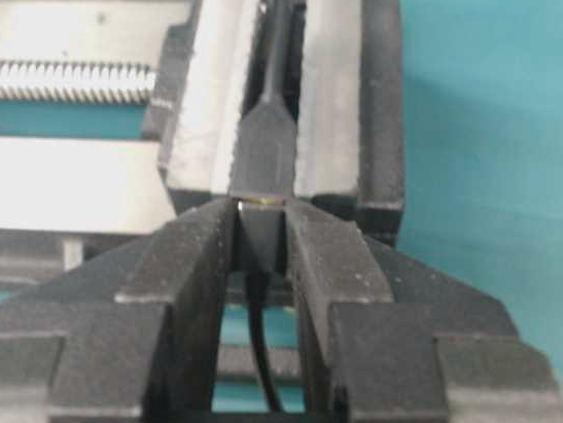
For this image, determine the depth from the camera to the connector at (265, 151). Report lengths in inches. 7.5 inches.
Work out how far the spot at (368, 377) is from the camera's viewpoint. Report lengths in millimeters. 76 millimeters.
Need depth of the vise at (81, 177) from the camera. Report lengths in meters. 0.220 meters.
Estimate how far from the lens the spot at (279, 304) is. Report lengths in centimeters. 21.7 centimeters.
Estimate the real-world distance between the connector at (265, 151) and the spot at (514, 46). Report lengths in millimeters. 171 millimeters.
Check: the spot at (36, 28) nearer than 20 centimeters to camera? No.
